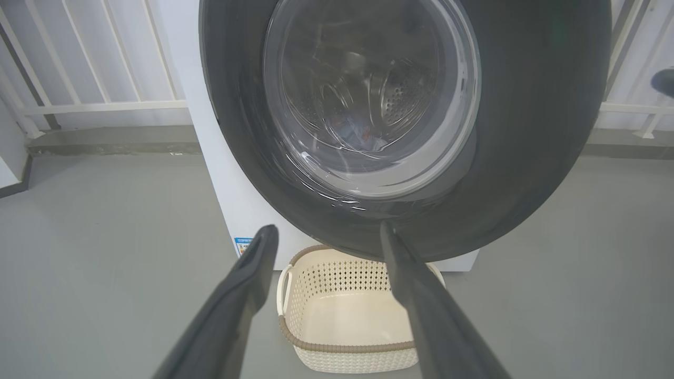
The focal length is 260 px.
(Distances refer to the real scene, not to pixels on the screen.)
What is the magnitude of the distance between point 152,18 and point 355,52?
948mm

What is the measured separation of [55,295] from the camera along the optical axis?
0.569m

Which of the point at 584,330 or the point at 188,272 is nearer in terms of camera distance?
the point at 584,330

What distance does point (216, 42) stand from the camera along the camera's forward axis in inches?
13.23

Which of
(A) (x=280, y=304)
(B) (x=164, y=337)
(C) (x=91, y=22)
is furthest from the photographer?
(C) (x=91, y=22)

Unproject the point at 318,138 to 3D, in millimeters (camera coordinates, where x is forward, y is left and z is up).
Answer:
(461, 32, 82)

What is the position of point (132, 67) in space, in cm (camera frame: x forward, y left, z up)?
(102.0, 84.0, 48.0)

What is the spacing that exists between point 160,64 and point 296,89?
3.068 ft

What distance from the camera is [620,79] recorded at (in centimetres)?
109.2

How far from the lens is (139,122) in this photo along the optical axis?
47.00 inches

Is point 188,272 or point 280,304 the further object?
point 188,272

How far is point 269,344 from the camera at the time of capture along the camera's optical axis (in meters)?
0.488

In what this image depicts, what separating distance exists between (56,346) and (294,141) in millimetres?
634

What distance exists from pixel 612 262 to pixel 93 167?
1841mm

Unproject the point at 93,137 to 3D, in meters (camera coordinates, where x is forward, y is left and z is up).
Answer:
(1.154, 1.134, 0.220)

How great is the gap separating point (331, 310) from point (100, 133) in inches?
54.72

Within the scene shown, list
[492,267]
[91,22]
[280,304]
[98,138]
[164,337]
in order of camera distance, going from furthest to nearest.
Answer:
[98,138], [91,22], [492,267], [164,337], [280,304]

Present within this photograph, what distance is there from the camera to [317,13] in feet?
1.172

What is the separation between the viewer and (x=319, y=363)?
1.275 feet

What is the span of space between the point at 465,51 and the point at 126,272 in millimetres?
862

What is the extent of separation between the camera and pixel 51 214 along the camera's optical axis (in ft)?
2.684

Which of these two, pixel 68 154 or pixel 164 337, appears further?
pixel 68 154

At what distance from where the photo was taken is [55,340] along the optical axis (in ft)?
1.587
